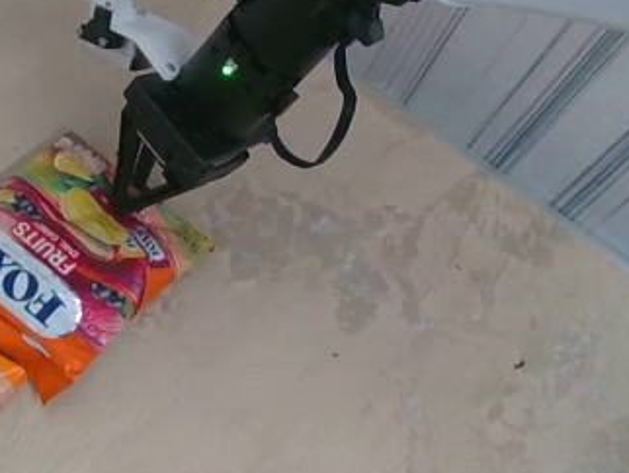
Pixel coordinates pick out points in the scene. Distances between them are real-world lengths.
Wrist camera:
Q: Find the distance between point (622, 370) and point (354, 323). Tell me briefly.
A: Straight line: 22.0 cm.
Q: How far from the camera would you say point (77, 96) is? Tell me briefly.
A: Roughly 56.1 cm.
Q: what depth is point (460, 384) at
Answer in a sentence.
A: I'd say 54.5 cm.
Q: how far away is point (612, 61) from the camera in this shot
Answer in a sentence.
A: I'd estimate 63.9 cm.
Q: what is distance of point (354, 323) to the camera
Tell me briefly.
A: Somewhere near 54.0 cm.
